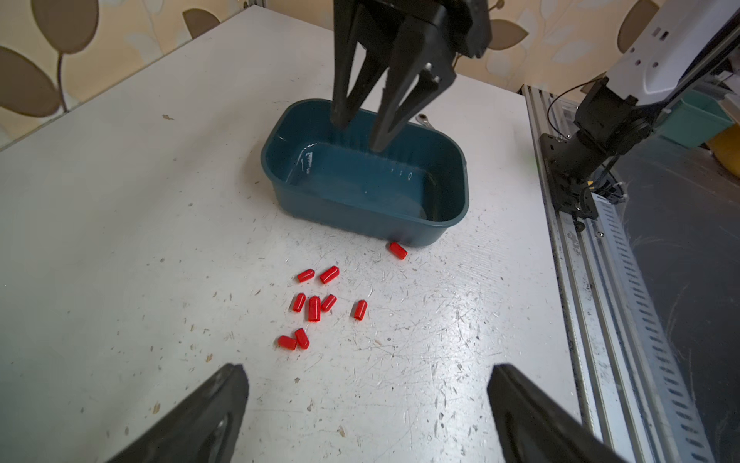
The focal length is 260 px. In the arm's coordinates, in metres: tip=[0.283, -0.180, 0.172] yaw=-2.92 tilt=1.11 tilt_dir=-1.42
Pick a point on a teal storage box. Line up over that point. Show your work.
Teal storage box: at (394, 195)
Going straight down, the gripper lands at: (341, 407)
Error right in the image ~ 0.062 m
Error up in the image ~ 0.242 m
Image right, in the arm's axes = (cos(yaw), sin(yaw)) = (cos(-2.92), sin(-2.92)) = (-0.976, -0.220)
Image up, in the arm's axes = (-sin(yaw), cos(yaw)) = (0.220, -0.976)
Move = error right * image right + error up * image up = 0.062 * (-0.976, -0.220) + 0.242 * (0.220, -0.976) = (-0.007, -0.250) m
Goal = tip + move = (0.283, -0.180) + (-0.007, -0.250) = (0.276, -0.430) m
Distance to move = sqrt((-0.007)**2 + (-0.250)**2) = 0.250 m
Lined up before the move (within 0.02 m)? 0.250 >= 0.02, so no
